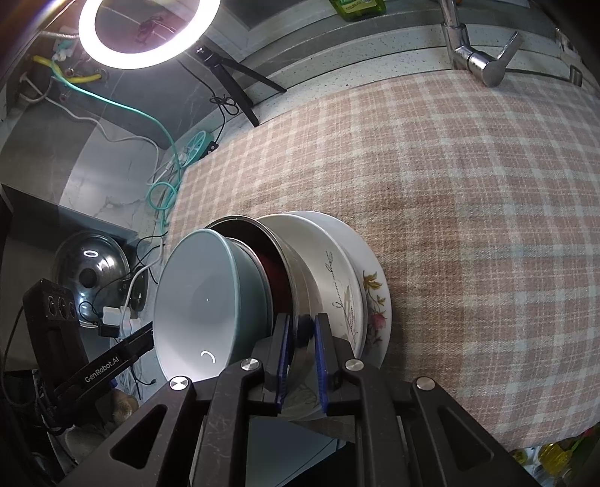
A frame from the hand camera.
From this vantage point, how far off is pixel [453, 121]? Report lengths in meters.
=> I'd say 0.175 meters.
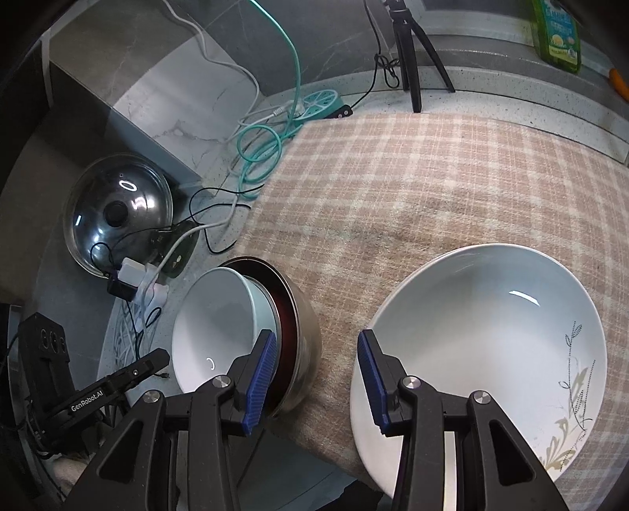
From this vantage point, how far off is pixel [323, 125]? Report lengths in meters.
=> I'd say 0.344 meters.
